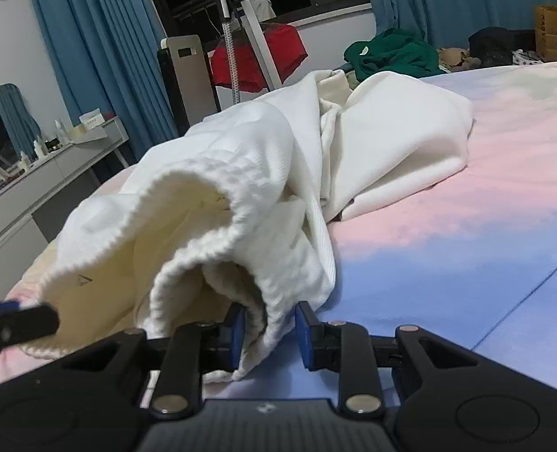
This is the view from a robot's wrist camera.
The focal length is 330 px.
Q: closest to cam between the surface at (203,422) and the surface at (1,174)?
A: surface at (203,422)
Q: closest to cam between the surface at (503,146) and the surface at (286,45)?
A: surface at (503,146)
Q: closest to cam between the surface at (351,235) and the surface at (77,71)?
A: surface at (351,235)
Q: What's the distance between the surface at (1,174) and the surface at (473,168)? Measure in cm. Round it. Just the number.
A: 213
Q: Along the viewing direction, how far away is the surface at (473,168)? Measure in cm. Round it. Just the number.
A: 26
